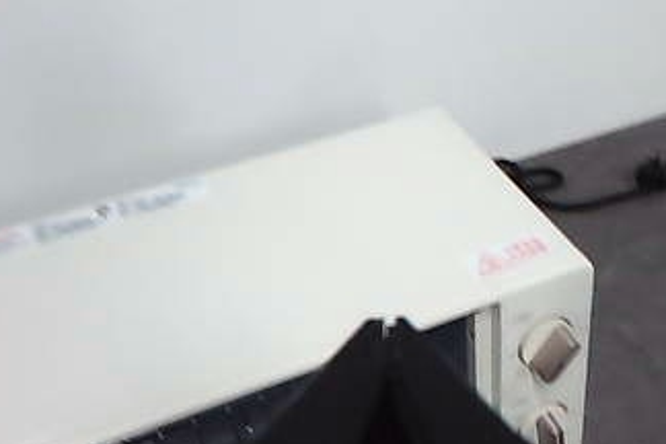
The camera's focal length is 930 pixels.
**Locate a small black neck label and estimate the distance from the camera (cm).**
not found

